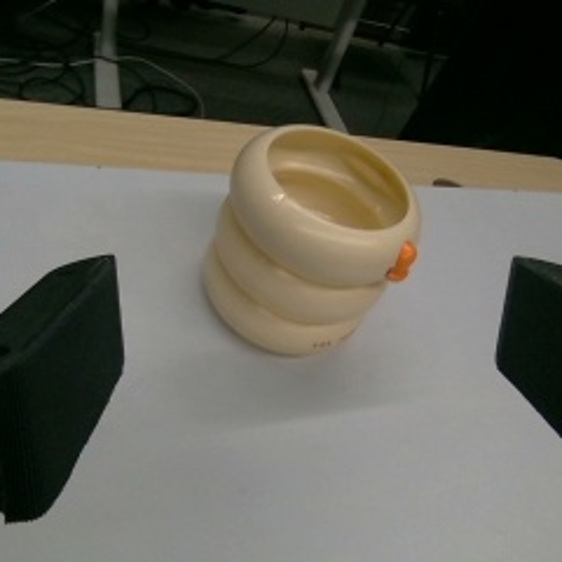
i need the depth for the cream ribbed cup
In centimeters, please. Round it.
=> 23
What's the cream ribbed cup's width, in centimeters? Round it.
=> 10
